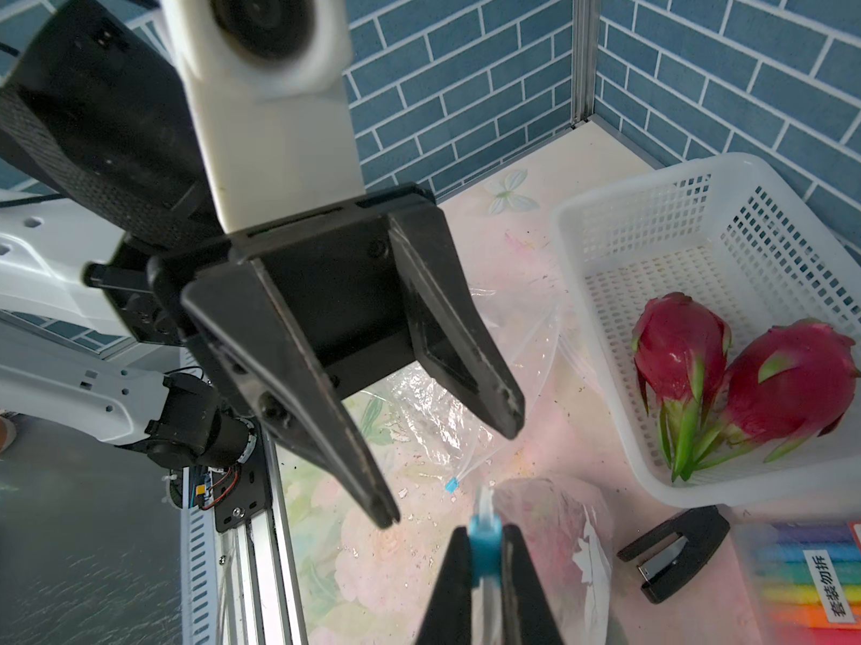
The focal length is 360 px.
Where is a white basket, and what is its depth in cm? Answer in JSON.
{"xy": [706, 229], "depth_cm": 50.6}
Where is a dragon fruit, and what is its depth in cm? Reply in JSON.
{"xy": [792, 374], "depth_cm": 32.9}
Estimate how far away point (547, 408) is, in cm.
45.7
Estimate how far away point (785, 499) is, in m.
0.369
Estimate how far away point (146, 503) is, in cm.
49.9
